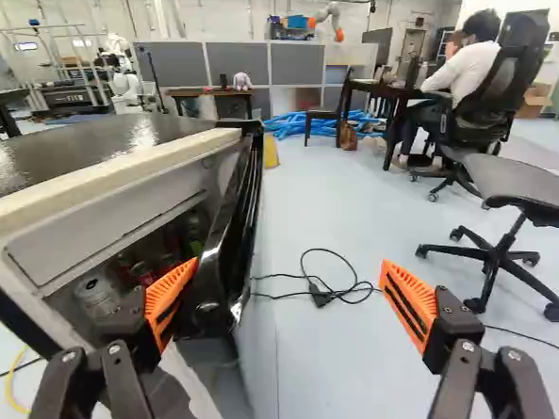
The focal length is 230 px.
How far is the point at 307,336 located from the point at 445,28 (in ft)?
29.70

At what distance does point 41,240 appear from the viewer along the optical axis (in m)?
0.31

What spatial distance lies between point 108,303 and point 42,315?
20.6cm

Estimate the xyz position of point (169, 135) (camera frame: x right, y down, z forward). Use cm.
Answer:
(-21.2, -14.3, 44.8)

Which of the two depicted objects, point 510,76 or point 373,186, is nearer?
point 510,76

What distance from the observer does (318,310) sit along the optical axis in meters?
0.99

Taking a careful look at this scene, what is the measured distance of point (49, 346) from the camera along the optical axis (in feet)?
0.94

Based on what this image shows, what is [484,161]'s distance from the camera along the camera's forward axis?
1010 millimetres

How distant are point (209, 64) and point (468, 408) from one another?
12.293ft

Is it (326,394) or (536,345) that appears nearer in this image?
(326,394)

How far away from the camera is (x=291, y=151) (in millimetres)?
2930

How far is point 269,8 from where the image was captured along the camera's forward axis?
20.863 ft

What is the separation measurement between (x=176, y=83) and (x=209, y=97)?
17.10 inches

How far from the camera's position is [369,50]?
3513 mm

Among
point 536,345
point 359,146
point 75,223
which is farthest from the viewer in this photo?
point 359,146

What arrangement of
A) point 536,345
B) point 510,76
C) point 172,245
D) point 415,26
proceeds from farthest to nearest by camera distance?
point 415,26 → point 510,76 → point 536,345 → point 172,245

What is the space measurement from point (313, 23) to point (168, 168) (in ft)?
13.56

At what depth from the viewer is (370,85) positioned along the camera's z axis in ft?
7.92

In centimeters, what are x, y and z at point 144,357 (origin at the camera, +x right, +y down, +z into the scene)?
(-6.8, 7.5, 11.4)

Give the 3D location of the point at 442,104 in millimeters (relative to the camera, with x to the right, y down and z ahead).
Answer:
(1216, -787, 1619)

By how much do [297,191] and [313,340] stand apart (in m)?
1.29

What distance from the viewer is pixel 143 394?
0.284 feet

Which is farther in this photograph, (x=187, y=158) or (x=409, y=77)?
(x=409, y=77)
